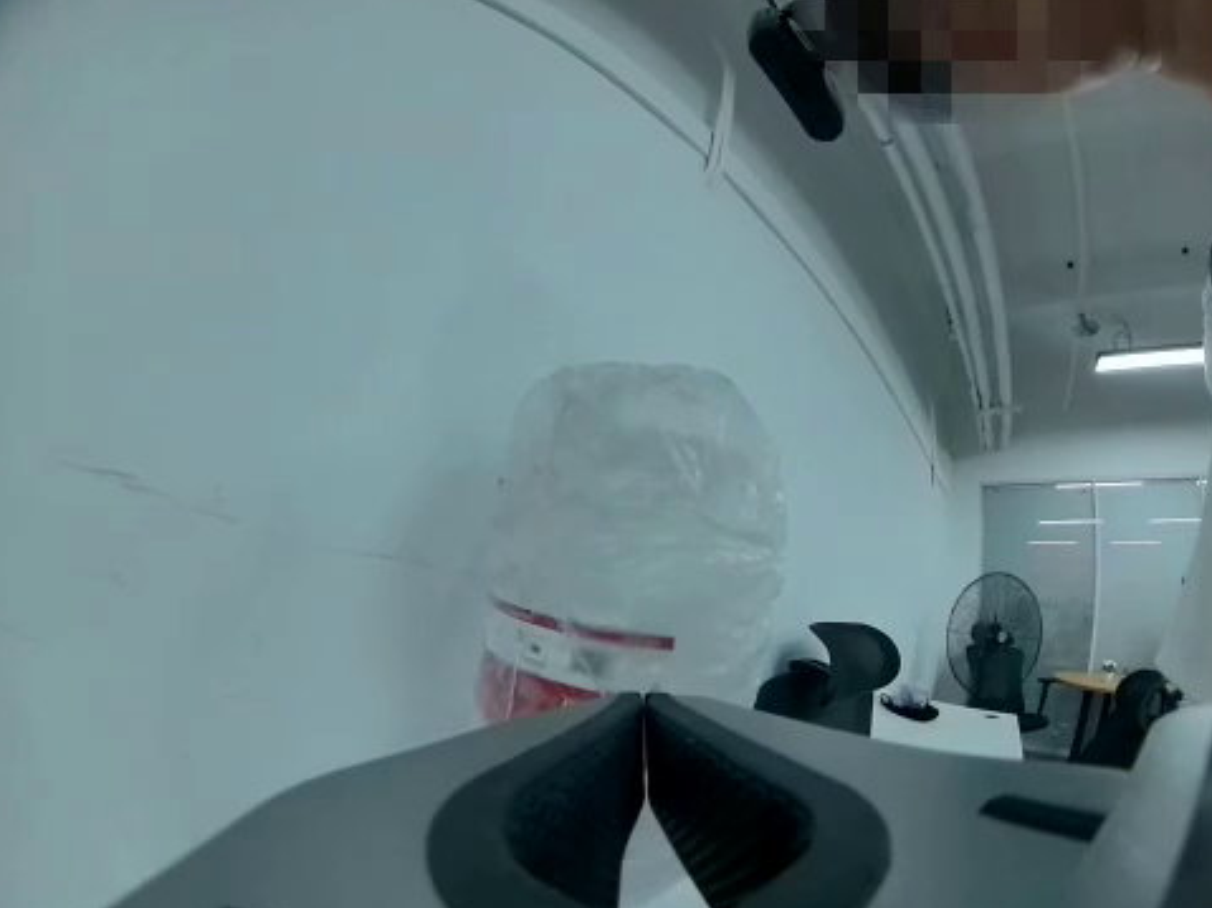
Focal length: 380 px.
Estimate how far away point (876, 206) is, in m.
1.41
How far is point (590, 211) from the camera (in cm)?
48.8
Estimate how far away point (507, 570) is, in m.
0.25
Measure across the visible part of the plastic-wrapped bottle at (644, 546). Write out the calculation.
True size ~ 20.7 cm
Edge pixels: (494, 537), (781, 556)
Size in the image = sqrt((781 - 494)**2 + (556 - 537)**2) = 288 px
